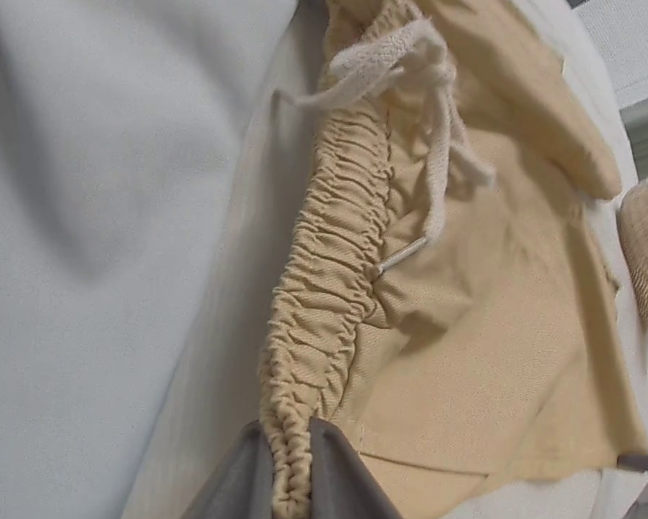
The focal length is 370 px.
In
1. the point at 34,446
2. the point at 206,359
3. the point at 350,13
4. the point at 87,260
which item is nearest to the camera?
the point at 34,446

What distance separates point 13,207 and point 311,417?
0.084 meters

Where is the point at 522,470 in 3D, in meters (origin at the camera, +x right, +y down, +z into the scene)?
(0.127, 0.134, 0.207)

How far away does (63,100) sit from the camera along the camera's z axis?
69 mm

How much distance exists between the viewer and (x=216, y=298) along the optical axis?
0.107 m

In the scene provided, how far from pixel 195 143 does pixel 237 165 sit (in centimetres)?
2.1

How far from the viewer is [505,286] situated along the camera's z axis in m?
0.219

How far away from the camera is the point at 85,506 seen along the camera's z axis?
6.2 cm

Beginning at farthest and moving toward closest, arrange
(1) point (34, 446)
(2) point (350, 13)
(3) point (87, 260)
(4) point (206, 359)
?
1. (2) point (350, 13)
2. (4) point (206, 359)
3. (3) point (87, 260)
4. (1) point (34, 446)

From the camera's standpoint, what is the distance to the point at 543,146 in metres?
0.263

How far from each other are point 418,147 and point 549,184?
0.693 ft

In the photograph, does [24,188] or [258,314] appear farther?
[258,314]

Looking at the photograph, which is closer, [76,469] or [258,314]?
[76,469]

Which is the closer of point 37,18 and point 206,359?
point 37,18

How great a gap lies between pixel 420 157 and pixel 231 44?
7.8 centimetres

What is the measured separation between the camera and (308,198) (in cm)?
10.8

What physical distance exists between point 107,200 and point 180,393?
0.181ft

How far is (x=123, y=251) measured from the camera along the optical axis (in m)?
0.084

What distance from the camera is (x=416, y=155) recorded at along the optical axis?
130 millimetres

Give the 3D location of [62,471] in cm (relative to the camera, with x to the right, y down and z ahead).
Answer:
(-5.2, 4.5, 6.0)

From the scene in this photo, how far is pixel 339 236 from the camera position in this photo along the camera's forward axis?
106 millimetres

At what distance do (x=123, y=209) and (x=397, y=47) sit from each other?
9.6 centimetres

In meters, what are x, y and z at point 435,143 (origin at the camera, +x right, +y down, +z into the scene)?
(0.041, -0.041, 0.130)
